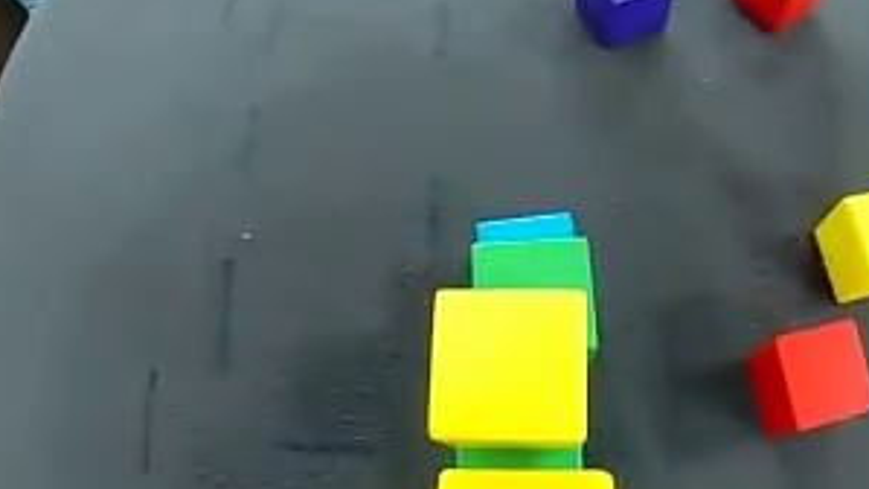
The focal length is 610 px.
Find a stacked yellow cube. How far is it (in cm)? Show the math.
Position in the image: (510, 365)
Edges: (508, 289), (508, 449)
Size in pixels = 449 - 289 = 160 px
True size: about 3.3 cm
Depth = focal length * true size / size in pixels = 610 * 3.3 / 160 = 12.6 cm
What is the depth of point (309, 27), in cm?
26.6
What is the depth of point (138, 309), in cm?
22.4
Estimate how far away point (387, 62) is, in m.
0.256
